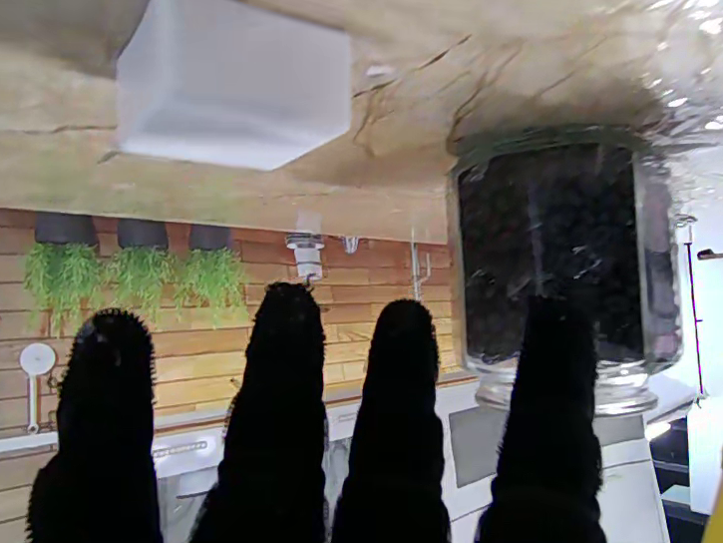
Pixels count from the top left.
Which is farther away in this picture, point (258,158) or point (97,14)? point (258,158)
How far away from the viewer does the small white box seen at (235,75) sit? 0.148m
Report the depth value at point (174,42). 0.139m
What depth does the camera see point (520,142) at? 0.276m
